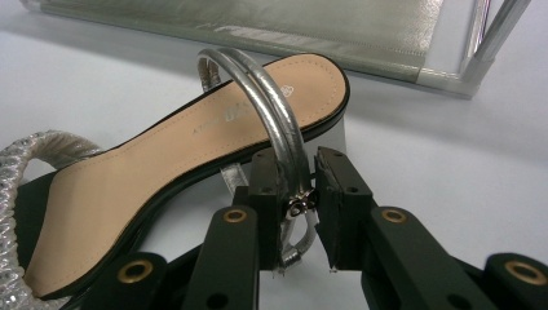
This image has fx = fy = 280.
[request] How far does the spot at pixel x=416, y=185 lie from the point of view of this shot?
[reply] 156 mm.
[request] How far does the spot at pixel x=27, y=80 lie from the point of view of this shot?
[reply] 269 mm.
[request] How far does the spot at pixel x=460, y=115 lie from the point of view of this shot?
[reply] 175 mm.
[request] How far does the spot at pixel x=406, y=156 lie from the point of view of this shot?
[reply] 166 mm.
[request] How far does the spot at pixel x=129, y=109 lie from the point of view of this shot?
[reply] 225 mm.
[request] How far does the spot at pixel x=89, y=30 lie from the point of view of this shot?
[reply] 302 mm.
